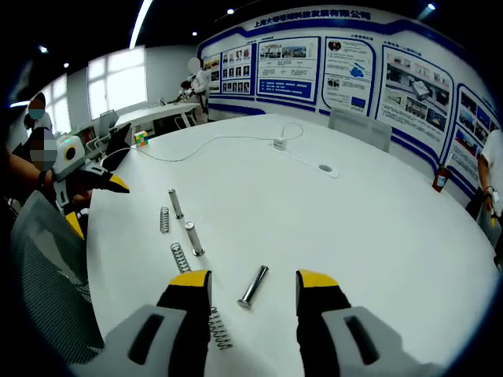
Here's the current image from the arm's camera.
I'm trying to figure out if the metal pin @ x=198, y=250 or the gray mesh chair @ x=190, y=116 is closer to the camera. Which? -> the metal pin
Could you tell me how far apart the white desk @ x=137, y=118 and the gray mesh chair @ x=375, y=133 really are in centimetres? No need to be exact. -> 230 cm
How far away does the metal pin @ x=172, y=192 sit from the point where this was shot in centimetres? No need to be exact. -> 23 cm
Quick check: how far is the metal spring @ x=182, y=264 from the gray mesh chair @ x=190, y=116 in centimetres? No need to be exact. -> 248 cm
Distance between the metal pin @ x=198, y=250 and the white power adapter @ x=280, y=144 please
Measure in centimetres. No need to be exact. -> 41 cm
